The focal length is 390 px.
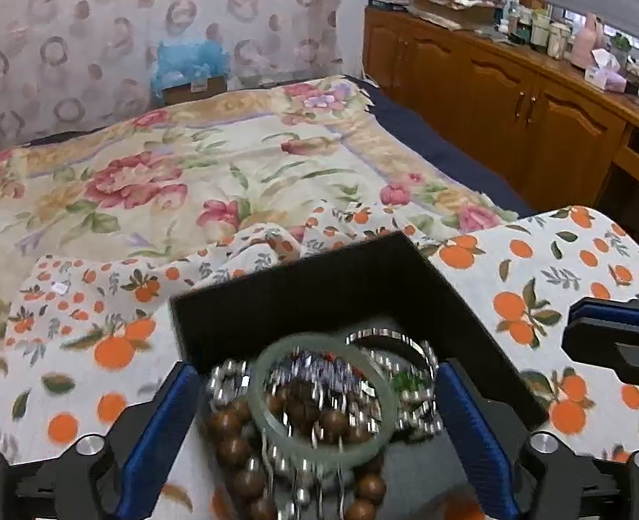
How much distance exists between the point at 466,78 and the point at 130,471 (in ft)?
5.575

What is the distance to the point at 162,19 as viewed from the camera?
1.469m

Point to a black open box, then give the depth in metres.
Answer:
(293, 272), 0.192 metres

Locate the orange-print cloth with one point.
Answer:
[571, 291]

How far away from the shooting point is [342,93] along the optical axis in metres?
1.243

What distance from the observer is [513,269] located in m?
0.270

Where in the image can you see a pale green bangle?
[322, 398]

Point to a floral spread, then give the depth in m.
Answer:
[193, 177], 0.873 m

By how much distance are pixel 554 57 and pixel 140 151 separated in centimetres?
158.1

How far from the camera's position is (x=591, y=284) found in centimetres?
26.3

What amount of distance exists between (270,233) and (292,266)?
1.340ft

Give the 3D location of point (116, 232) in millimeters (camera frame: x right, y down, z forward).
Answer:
(-415, -57, 719)

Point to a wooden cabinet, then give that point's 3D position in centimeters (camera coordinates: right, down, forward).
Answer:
(508, 108), at (71.9, -58.0, 127.5)

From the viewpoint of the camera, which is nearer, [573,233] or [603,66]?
[573,233]

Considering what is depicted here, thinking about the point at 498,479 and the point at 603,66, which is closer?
the point at 498,479

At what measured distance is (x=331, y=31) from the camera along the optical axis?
1.804 metres

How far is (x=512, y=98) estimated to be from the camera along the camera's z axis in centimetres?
124.0

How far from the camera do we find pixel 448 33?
54.96 inches

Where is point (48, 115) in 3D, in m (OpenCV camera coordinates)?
(-1.313, -0.706, 1.455)

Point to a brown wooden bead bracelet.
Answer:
(256, 493)

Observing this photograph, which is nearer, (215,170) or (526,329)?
(526,329)

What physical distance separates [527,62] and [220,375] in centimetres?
144.9

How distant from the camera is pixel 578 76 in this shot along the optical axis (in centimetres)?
103.7
